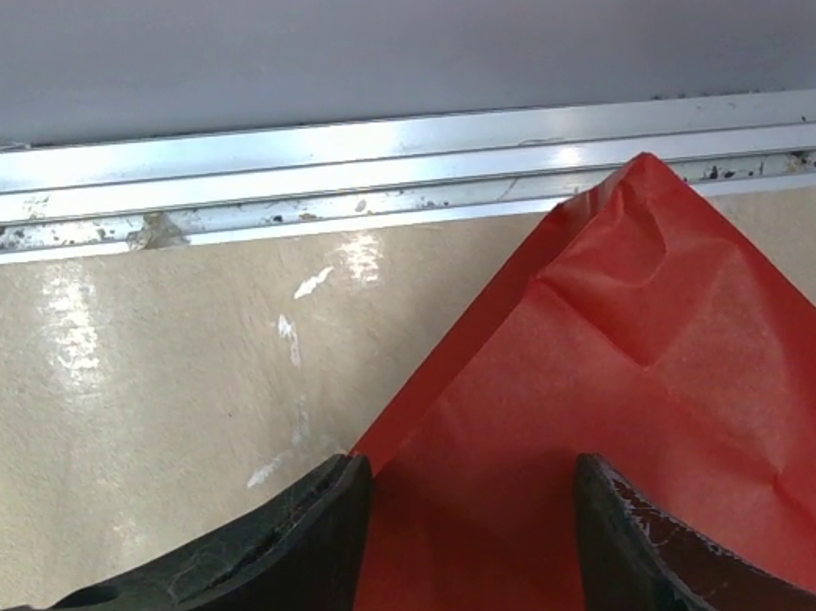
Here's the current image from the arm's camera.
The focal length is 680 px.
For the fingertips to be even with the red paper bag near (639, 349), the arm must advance 1.2 inches.
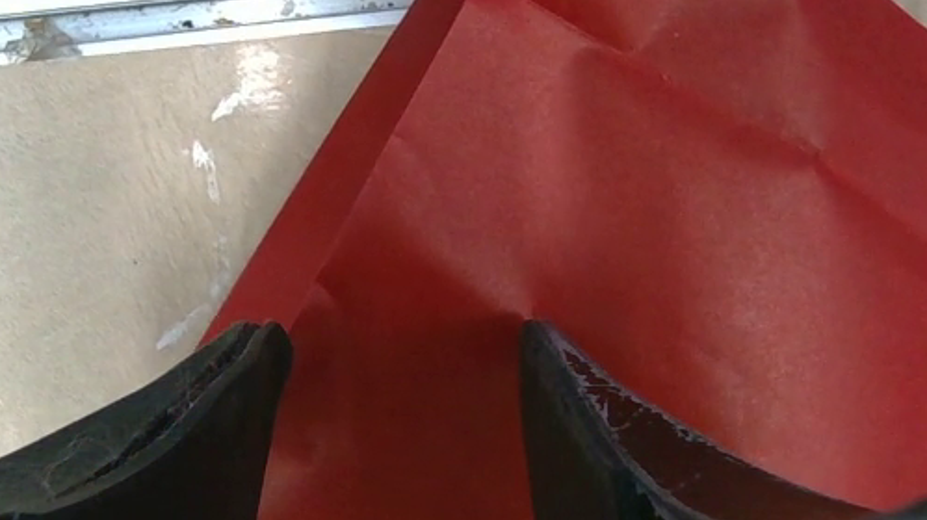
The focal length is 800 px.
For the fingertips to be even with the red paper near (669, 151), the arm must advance 1.6 inches.
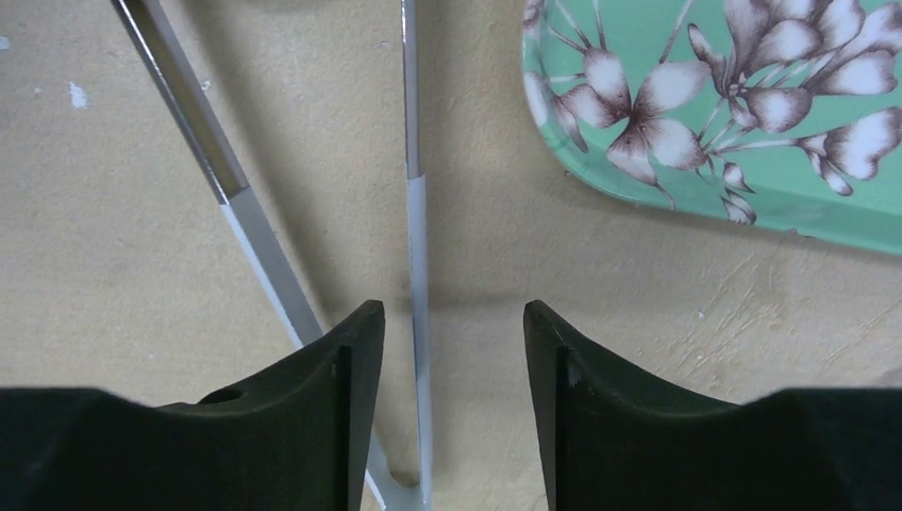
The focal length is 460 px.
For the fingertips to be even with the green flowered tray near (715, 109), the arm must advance 1.8 inches.
